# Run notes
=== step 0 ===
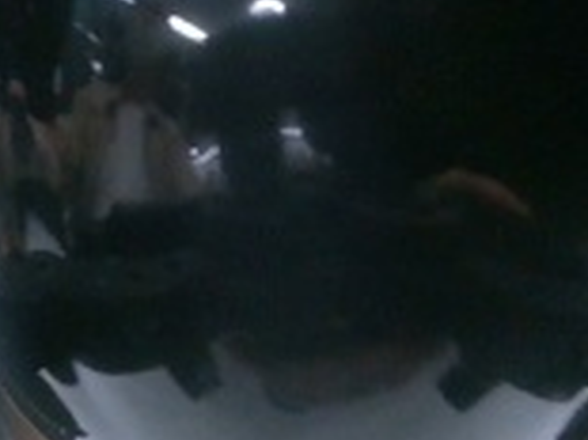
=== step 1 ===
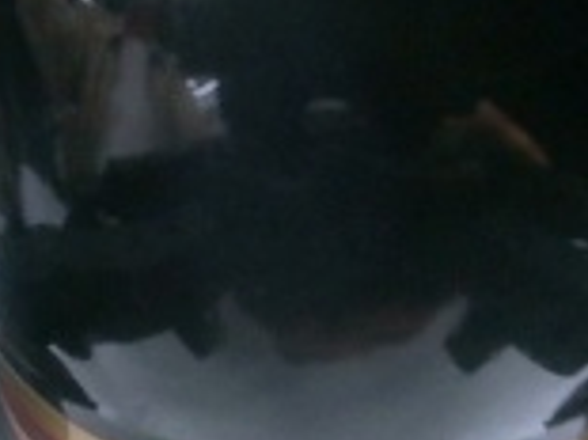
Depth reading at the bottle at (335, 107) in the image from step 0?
0.046 metres
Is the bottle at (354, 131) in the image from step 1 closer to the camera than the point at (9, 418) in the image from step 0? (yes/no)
yes
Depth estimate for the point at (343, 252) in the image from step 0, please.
0.049 metres
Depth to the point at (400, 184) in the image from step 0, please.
0.048 metres
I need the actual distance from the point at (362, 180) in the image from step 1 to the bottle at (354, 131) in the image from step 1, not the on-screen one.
0.003 metres
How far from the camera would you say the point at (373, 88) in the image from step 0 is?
0.046 metres
